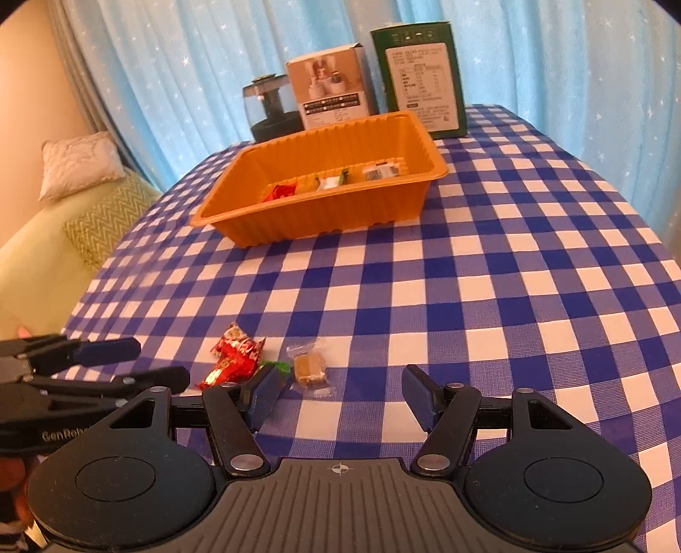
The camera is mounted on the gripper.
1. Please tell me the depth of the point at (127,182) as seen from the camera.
113.0 centimetres
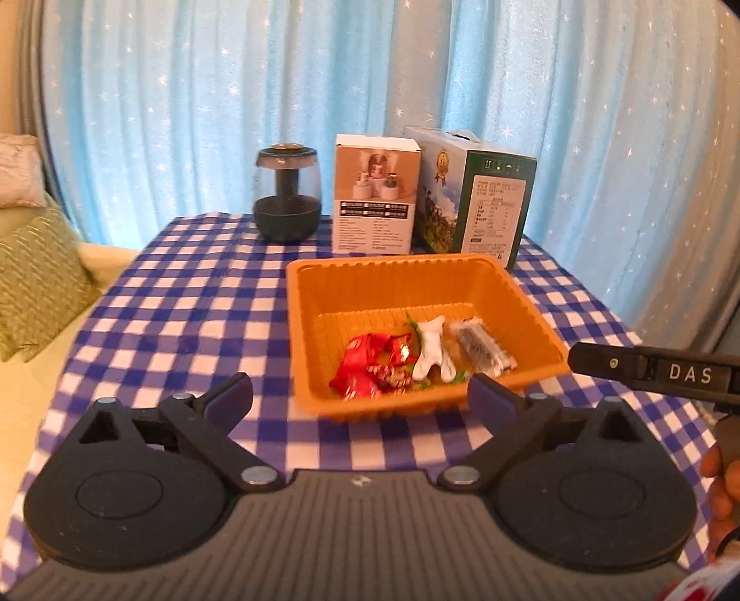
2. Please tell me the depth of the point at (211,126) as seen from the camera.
79.4 centimetres
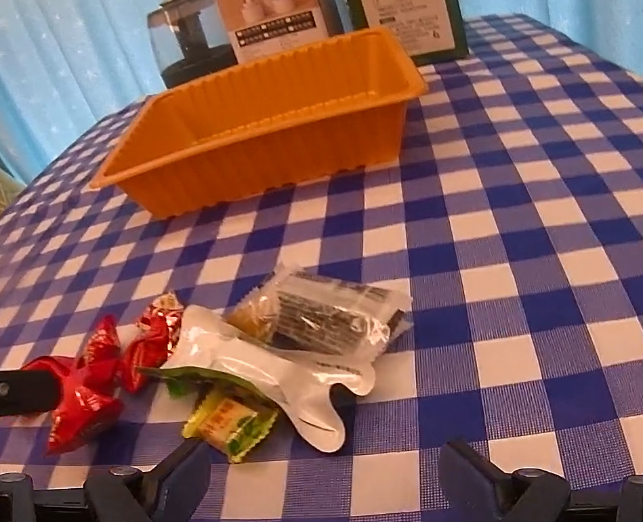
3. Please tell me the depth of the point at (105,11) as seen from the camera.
101.5 centimetres
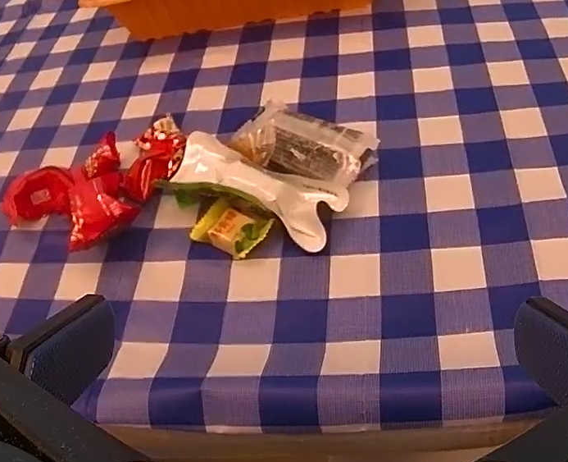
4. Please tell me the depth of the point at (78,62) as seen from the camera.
53.4 centimetres
